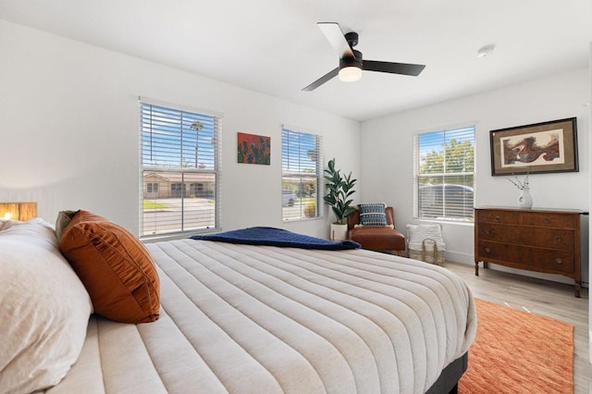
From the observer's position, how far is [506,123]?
367 centimetres

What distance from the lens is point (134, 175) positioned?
2908 millimetres

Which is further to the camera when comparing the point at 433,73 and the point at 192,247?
the point at 433,73

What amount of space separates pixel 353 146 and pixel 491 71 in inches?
100

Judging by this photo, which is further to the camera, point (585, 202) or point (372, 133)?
point (372, 133)

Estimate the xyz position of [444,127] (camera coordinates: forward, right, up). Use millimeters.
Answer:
(4277, 2405, 1132)

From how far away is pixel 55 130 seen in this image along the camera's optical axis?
2469mm

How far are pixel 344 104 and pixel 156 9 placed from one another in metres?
2.99

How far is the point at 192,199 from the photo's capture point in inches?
133

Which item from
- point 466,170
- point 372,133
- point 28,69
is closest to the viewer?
point 28,69

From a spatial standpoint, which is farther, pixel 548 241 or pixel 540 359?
pixel 548 241

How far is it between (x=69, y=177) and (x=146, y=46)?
1.49 meters

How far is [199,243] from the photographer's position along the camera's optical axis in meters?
2.13

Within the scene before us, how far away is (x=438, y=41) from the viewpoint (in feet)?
8.34

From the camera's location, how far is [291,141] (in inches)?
173

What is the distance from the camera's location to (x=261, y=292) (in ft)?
3.73

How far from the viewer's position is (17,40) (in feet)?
7.55

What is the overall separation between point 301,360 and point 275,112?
12.5 feet

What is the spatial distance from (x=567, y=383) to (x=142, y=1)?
12.6 ft

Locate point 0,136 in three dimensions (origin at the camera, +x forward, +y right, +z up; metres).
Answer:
(2.24, -2.50, 0.51)

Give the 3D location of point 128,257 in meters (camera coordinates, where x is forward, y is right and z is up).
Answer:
(0.88, -0.56, -0.20)

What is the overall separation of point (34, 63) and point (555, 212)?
5.41m

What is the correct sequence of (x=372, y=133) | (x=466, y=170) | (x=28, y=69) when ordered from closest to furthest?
1. (x=28, y=69)
2. (x=466, y=170)
3. (x=372, y=133)
